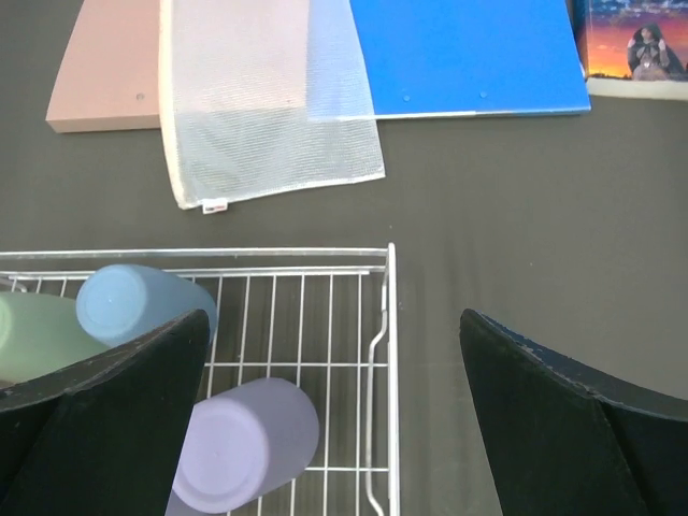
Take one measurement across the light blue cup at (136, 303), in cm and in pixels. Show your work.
Actual size ≈ 11.2 cm
Edge pixels: (76, 308), (211, 298)
Size in pixels = √((211 - 76)² + (308 - 298)²) = 135 px
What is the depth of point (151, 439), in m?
0.104
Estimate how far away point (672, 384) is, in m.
0.390
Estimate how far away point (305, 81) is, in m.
0.487
